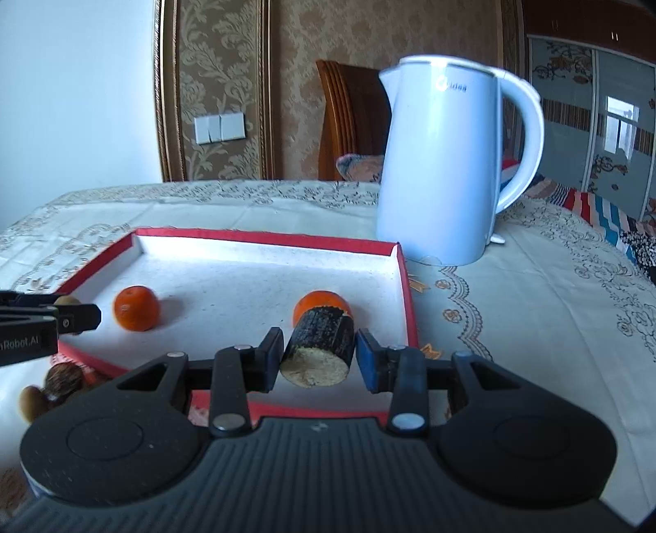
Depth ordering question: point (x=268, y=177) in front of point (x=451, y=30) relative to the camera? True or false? True
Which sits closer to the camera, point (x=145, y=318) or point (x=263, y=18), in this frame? Point (x=145, y=318) is the nearer one.
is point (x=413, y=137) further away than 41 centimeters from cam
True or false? False
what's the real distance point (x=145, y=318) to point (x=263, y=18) Around 107.8 centimeters, point to point.
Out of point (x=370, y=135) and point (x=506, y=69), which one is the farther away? Point (x=506, y=69) is further.
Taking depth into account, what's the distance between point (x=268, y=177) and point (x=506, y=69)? ~233.7 centimeters
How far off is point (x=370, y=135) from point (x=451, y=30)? Around 113.8 centimeters.
